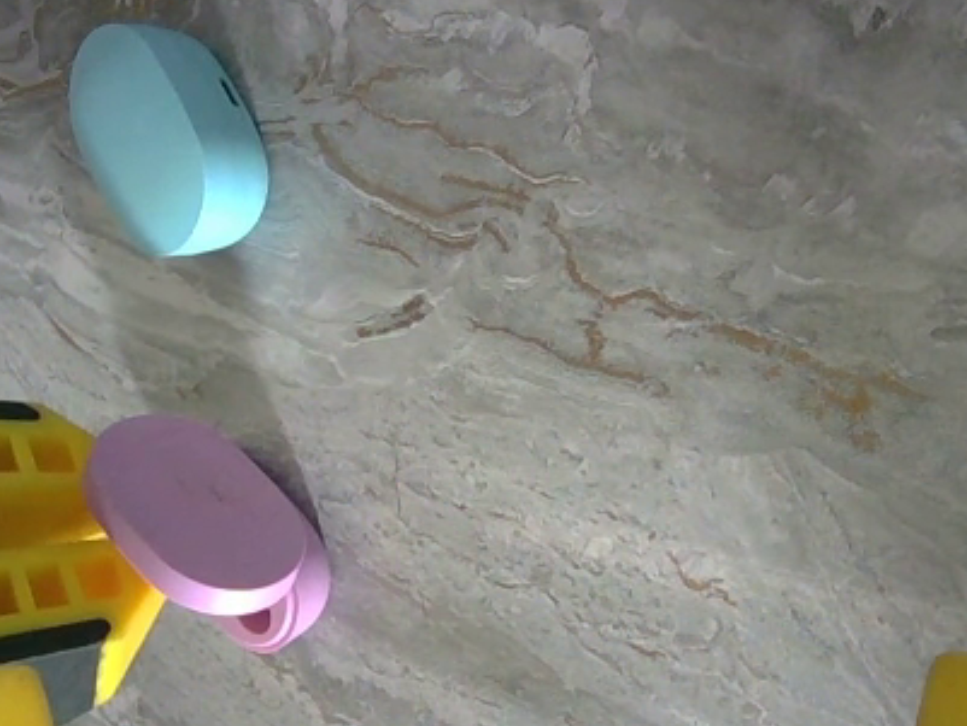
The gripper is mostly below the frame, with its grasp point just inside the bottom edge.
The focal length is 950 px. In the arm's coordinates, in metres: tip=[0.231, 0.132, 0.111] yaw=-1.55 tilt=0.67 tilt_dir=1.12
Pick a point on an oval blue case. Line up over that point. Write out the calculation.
Oval blue case: pixel (165, 136)
Going straight down, the gripper lands at: (793, 467)
Gap right in the picture: about -0.137 m
Gap up in the picture: about 0.067 m
Picture right, in the arm's axes = (cos(yaw), sin(yaw)) = (cos(-1.55), sin(-1.55)) = (0.021, -1.000)
Picture up, in the arm's axes = (-sin(yaw), cos(yaw)) = (1.000, 0.021)
Move = gap right * picture right + gap up * picture up = -0.137 * (0.021, -1.000) + 0.067 * (1.000, 0.021) = (0.064, 0.138) m
Goal = tip + move = (0.231, 0.132) + (0.064, 0.138) = (0.295, 0.270) m
Length of the move = sqrt(0.064^2 + 0.138^2) = 0.152 m
Already lined up (within 0.02 m)? 0.152 >= 0.02, so no
